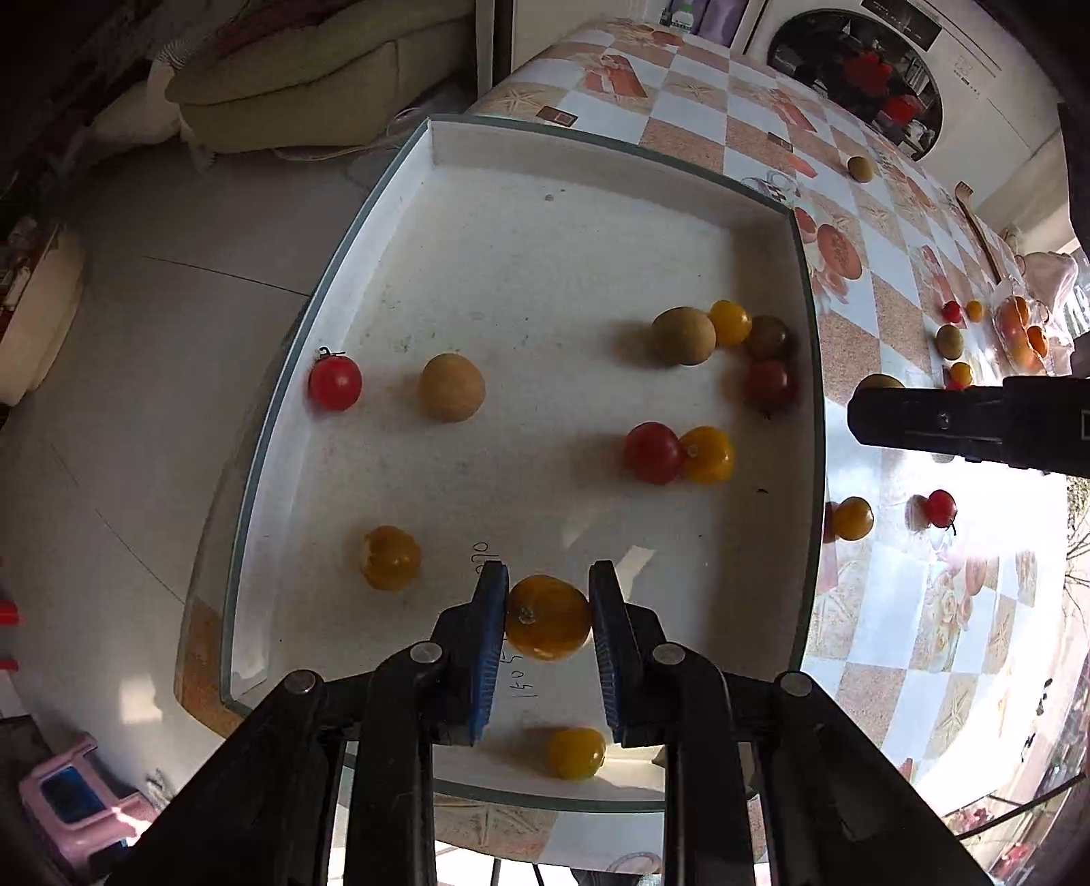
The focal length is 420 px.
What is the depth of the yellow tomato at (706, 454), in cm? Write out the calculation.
True span: about 2.2 cm
Opposite edges: (704, 426), (710, 484)
Span in pixels = sqrt((710 - 704)^2 + (484 - 426)^2) = 58 px
Depth = focal length * true span / span in pixels = 420 * 2.2 / 58 = 15.9 cm
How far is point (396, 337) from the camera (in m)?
0.168
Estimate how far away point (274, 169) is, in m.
0.877
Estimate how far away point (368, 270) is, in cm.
16.9
